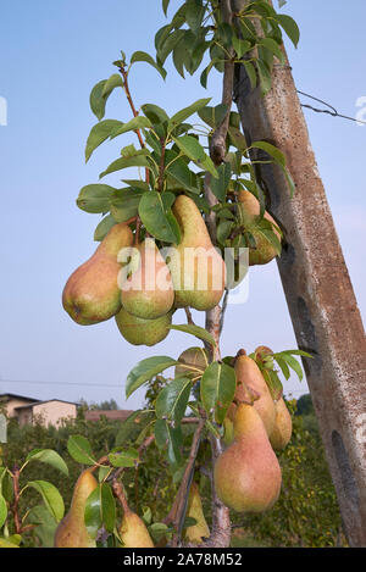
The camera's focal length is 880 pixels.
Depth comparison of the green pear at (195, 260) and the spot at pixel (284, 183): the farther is the spot at pixel (284, 183).
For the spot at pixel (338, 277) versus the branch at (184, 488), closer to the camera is the branch at (184, 488).
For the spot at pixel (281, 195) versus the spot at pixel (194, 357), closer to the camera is the spot at pixel (194, 357).
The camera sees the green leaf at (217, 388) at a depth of 91.8 centimeters.
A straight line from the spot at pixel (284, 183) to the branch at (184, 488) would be 44.5 centimeters long.
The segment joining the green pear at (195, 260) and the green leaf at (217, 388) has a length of 13.8 centimeters.
